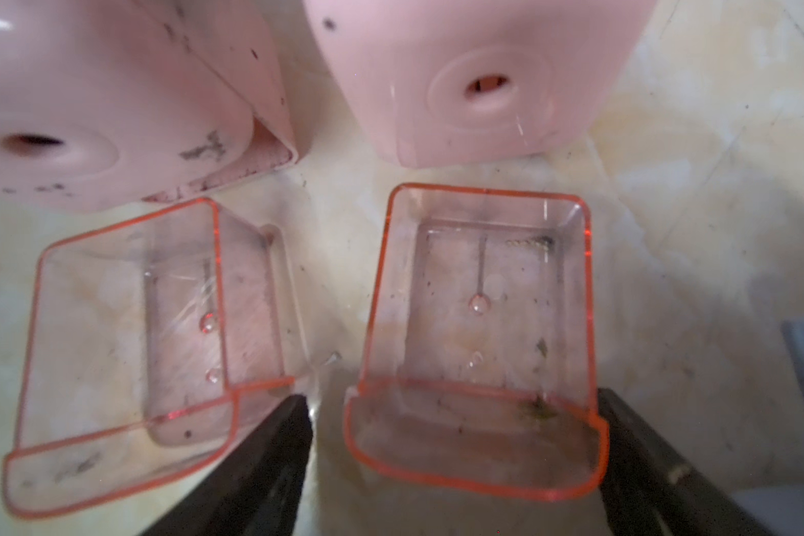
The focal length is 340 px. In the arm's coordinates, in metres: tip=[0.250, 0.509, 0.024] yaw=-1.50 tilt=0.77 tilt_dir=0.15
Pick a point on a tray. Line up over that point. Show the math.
Tray: pixel (474, 326)
Where the gripper would land: (449, 415)
Error right in the picture ≈ 0.008 m
Error up in the picture ≈ 0.025 m
Picture right, in the arm's axes = (cos(yaw), sin(yaw)) = (cos(-1.50), sin(-1.50)) = (0.071, -0.997)
Picture up, in the arm's axes = (-sin(yaw), cos(yaw)) = (0.997, 0.071)
Move = error right · picture right + error up · picture up = 0.008 · (0.071, -0.997) + 0.025 · (0.997, 0.071) = (0.025, -0.006) m
Target = tip + move = (0.250, 0.509) + (0.025, -0.006) = (0.275, 0.503) m
Length of the move = √(0.025² + (-0.006)²) = 0.026 m
Lined up before the move (within 0.02 m)? 0.026 ≥ 0.02, so no
